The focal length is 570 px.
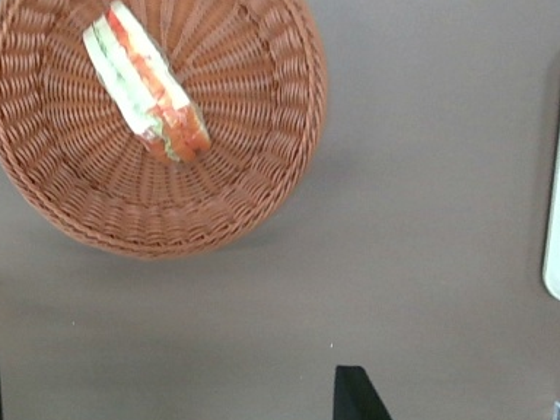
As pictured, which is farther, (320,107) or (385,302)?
(385,302)

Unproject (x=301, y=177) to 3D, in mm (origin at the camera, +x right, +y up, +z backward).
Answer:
(18, 29, -507)

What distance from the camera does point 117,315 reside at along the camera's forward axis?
1.918 feet

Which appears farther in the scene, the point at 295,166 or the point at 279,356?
the point at 279,356

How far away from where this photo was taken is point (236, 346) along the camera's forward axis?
0.609 metres

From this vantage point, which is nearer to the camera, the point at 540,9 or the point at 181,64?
the point at 181,64

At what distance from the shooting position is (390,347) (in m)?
0.629

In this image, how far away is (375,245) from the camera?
0.592 meters

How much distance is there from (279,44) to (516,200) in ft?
0.945

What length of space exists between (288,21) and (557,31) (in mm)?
258

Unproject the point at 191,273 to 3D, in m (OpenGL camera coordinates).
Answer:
(-0.092, -0.065, -0.580)

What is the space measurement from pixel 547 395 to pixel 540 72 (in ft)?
1.168

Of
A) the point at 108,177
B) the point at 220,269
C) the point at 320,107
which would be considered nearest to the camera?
the point at 320,107

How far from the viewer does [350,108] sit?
548mm

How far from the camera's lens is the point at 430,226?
0.593 metres

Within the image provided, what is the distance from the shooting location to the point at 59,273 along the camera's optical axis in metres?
0.564

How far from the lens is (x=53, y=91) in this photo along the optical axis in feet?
1.636

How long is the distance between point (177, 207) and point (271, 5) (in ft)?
0.675

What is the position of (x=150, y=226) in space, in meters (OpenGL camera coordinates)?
(-0.122, -0.016, -0.525)

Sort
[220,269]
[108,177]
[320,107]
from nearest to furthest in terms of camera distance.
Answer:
1. [320,107]
2. [108,177]
3. [220,269]

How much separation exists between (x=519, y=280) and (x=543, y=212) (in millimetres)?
76

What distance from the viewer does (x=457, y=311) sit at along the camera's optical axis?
0.624 metres

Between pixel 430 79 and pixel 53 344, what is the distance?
0.470 m
